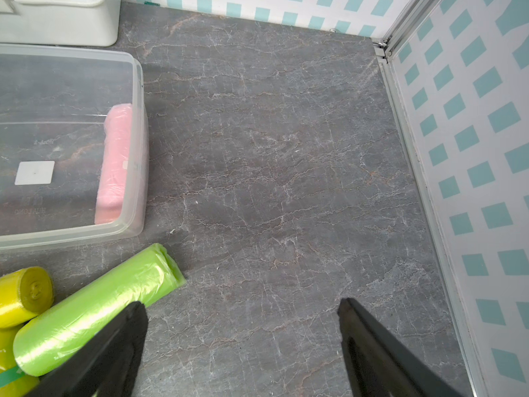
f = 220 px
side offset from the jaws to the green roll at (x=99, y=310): left by 139 millimeters
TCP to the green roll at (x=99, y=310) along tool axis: 82 millimeters
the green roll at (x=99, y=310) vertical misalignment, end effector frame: down by 104 millimeters
